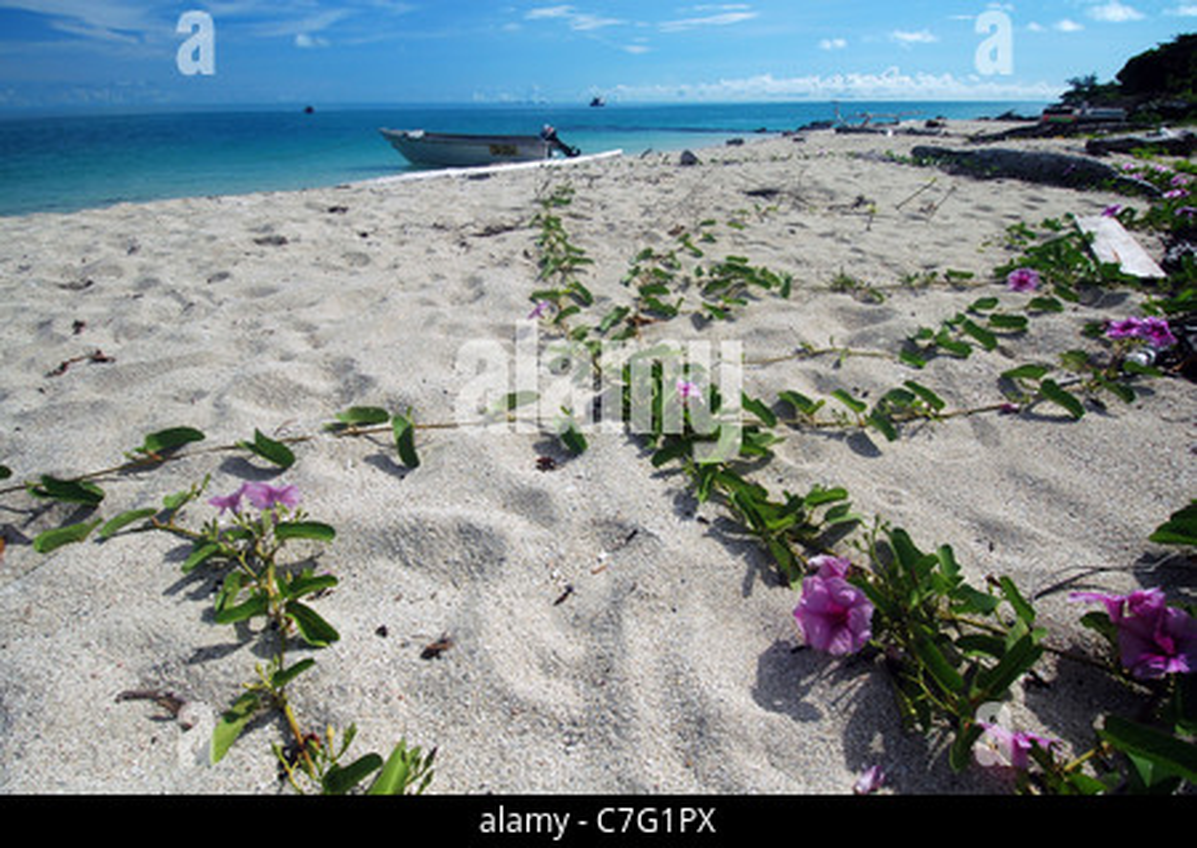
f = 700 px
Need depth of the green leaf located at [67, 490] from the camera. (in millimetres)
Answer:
544 mm
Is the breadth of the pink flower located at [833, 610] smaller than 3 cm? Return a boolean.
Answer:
false
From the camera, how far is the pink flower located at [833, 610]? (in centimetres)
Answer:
45.5 cm
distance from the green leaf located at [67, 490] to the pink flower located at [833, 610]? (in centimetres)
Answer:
57.7 cm
